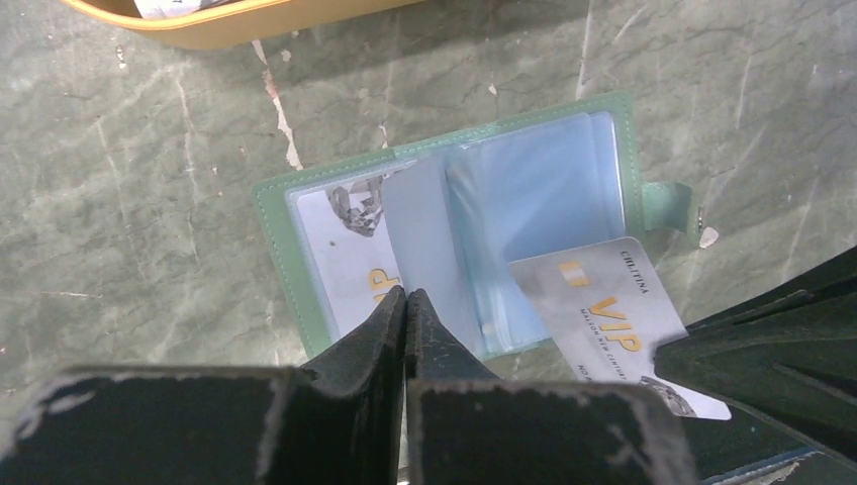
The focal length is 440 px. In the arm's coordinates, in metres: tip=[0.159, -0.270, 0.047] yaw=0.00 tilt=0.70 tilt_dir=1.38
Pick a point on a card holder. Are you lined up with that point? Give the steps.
Card holder: at (338, 265)
Going straight down, the gripper lands at: (400, 271)
Offset right in the image: about -0.025 m
Offset up in the image: about 0.001 m
Image right, in the arm's axes = (cos(yaw), sin(yaw)) = (cos(0.00), sin(0.00)) = (1.000, 0.000)
Image up, in the arm's axes = (-sin(yaw), cos(yaw)) = (0.000, 1.000)
Move = offset right * image right + offset up * image up = -0.025 * (1.000, 0.000) + 0.001 * (0.000, 1.000) = (-0.025, 0.001) m
New position = tip + move = (0.159, -0.270) + (-0.025, 0.001) = (0.134, -0.269) m
Length of the move = sqrt((-0.025)^2 + 0.001^2) = 0.025 m
Lined up (within 0.02 m)? 0.025 >= 0.02, so no
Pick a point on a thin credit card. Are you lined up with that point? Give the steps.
Thin credit card: at (593, 290)
Going straight down, the gripper lands at: (400, 271)
Offset right in the image: about 0.067 m
Offset up in the image: about -0.001 m
Image right, in the arm's axes = (cos(yaw), sin(yaw)) = (cos(0.00), sin(0.00)) = (1.000, 0.000)
Image up, in the arm's axes = (-sin(yaw), cos(yaw)) = (0.000, 1.000)
Move = offset right * image right + offset up * image up = 0.067 * (1.000, 0.000) + (-0.001) * (0.000, 1.000) = (0.067, -0.001) m
New position = tip + move = (0.159, -0.270) + (0.067, -0.001) = (0.226, -0.271) m
Length of the move = sqrt(0.067^2 + (-0.001)^2) = 0.067 m
Lined up (within 0.02 m)? 0.067 >= 0.02, so no
